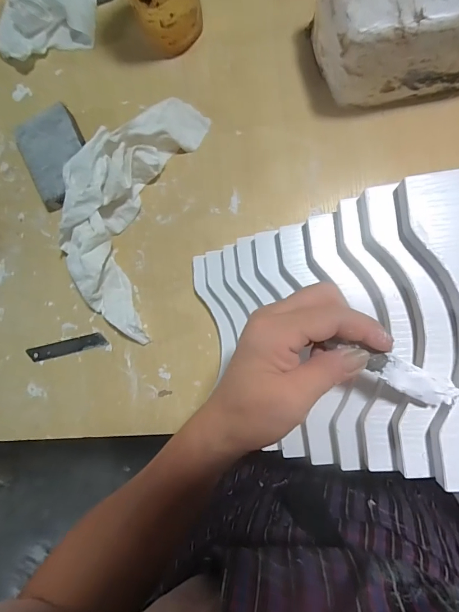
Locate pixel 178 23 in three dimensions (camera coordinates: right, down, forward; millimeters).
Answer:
(-53, -293, 379)

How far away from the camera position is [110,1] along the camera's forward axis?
0.439 metres

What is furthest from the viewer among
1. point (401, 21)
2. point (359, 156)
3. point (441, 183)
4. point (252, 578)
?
point (359, 156)

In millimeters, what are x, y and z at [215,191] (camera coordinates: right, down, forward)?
(-16, -127, 406)

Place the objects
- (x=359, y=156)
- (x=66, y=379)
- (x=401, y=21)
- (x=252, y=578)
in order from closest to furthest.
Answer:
(x=252, y=578), (x=401, y=21), (x=359, y=156), (x=66, y=379)

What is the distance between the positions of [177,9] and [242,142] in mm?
140

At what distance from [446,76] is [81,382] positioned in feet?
1.604

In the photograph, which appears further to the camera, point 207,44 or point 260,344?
point 207,44

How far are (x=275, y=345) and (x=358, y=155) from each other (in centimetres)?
27.5

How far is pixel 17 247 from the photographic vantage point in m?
0.442

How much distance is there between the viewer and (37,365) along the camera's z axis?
16.86 inches

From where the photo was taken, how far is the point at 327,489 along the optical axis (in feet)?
1.143

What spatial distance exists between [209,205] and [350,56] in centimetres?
18.8

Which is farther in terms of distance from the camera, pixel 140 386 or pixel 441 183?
pixel 140 386

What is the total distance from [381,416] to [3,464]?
182.6 cm

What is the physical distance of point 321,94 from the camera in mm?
392

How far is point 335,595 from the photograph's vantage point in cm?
19.5

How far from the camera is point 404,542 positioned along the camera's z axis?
289mm

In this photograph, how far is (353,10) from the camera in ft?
0.954

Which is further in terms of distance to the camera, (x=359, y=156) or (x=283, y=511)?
(x=359, y=156)

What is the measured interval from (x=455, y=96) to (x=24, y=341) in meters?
0.539

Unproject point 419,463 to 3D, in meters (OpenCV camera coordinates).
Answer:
(0.121, 0.100, 0.232)

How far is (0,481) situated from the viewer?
1495 millimetres
